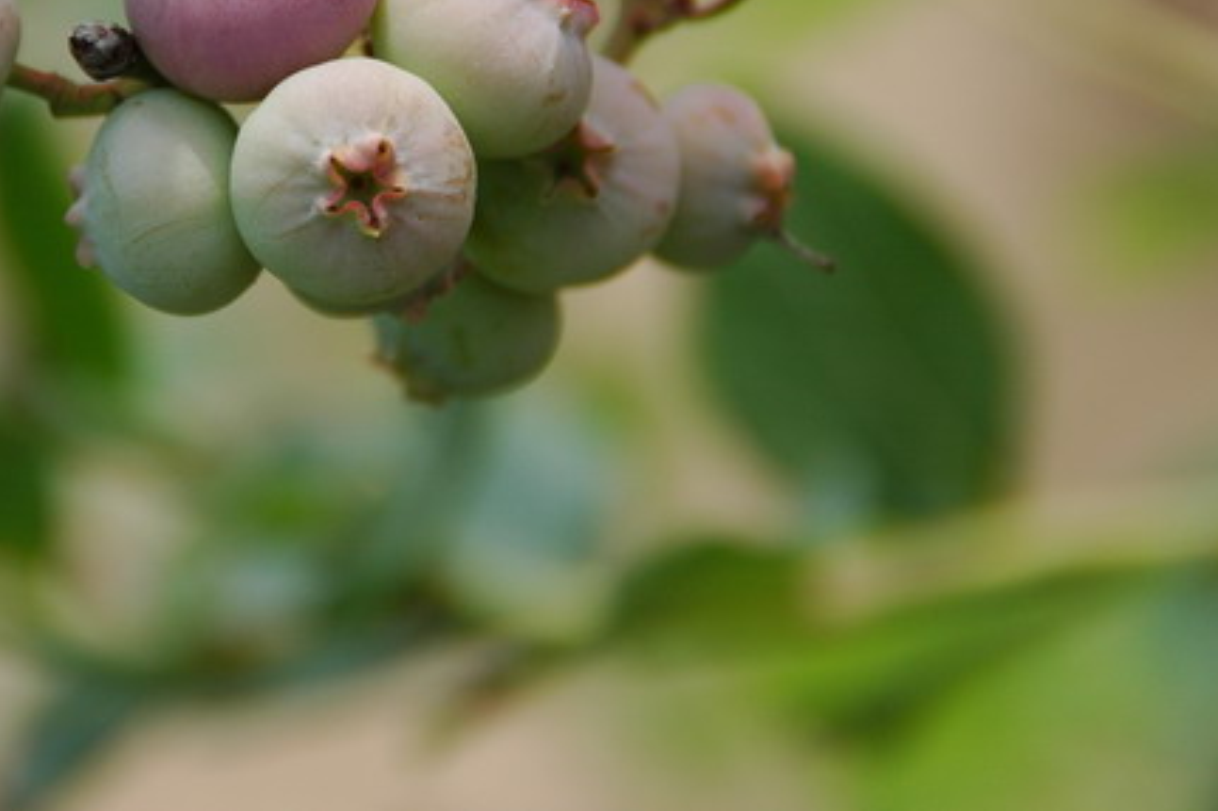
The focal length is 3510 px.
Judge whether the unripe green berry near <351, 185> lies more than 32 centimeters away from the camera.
No
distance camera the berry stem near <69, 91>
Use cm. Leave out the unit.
17.6
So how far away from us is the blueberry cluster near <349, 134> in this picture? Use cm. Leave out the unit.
16.5
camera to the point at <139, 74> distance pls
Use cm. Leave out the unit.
17.8
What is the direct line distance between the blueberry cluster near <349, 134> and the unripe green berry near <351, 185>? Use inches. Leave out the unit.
0.1
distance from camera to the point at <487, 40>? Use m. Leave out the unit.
0.171
